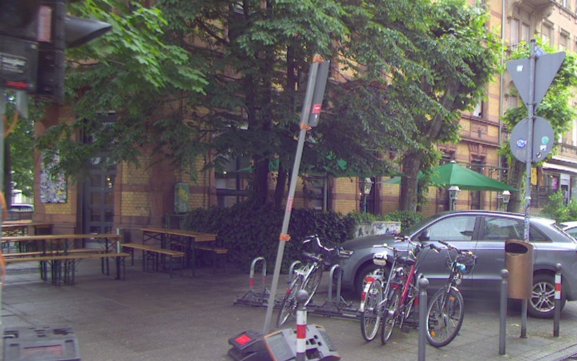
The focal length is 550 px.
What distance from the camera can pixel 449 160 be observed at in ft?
62.6

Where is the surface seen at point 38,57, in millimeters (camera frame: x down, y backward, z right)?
(-691, -3469, -1470)

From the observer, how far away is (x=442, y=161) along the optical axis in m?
19.1

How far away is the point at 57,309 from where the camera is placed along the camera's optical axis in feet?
24.1

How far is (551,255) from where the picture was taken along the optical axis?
8080mm

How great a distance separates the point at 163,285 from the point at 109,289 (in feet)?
2.86

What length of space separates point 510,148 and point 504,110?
48.6ft

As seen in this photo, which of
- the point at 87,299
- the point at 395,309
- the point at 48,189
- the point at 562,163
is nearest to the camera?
the point at 395,309

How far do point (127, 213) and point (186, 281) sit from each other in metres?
5.27

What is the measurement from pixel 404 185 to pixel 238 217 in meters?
6.21

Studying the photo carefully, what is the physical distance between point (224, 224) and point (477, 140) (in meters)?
15.6

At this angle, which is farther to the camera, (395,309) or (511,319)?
(511,319)

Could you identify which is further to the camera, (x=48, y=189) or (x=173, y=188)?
(x=48, y=189)

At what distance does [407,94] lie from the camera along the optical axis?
11.9 metres

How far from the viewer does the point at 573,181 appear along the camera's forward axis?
103ft

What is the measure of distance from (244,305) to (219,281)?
6.74 ft

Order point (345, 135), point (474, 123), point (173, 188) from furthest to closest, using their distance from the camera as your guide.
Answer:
point (474, 123) → point (173, 188) → point (345, 135)

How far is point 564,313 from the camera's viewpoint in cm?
826

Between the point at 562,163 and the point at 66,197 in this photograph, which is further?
the point at 562,163

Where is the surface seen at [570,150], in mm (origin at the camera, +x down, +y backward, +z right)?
(-1684, -30628, 16313)

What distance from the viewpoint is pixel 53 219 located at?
1502cm

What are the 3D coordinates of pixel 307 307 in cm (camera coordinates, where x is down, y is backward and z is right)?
(172, -762, 27)

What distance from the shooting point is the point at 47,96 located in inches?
137
